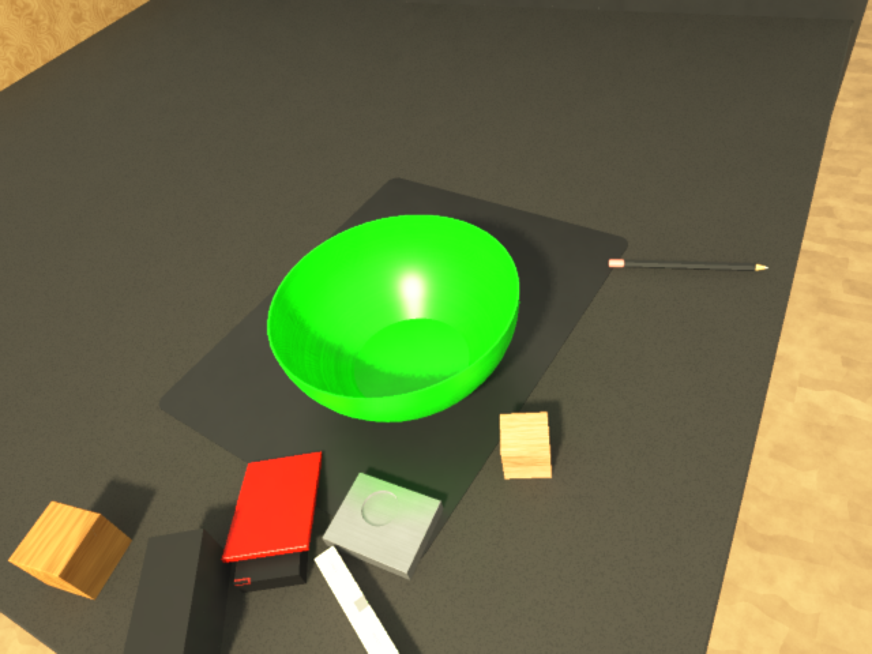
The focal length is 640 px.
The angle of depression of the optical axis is 47 deg.
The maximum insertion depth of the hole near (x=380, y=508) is 3 mm.
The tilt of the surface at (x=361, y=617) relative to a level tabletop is 0 deg.
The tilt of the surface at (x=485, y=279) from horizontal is 61 deg.
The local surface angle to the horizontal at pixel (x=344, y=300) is 54 deg.
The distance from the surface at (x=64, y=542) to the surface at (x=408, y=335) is 334 mm.
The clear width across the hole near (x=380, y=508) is 31 mm.
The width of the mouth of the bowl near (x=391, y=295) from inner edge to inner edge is 215 mm.
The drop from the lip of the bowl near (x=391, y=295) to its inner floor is 90 mm.
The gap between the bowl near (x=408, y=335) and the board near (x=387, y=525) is 44 mm.
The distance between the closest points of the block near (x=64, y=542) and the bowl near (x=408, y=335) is 180 mm.
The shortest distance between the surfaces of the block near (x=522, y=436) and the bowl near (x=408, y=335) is 29 mm.
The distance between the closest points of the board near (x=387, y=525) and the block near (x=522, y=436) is 56 mm.
